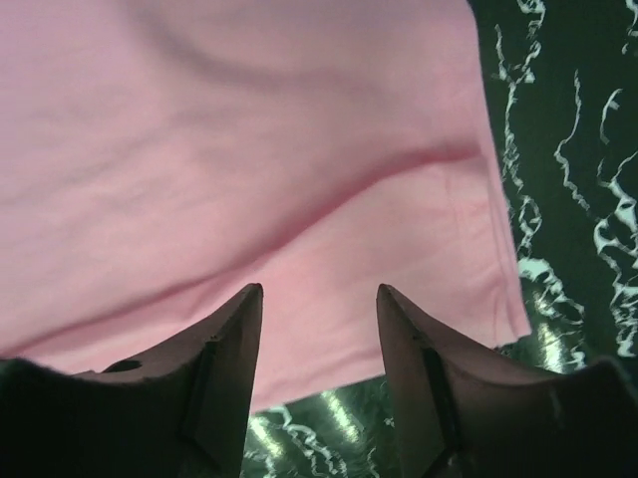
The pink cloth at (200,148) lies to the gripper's left.
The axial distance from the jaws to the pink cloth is 94 millimeters.
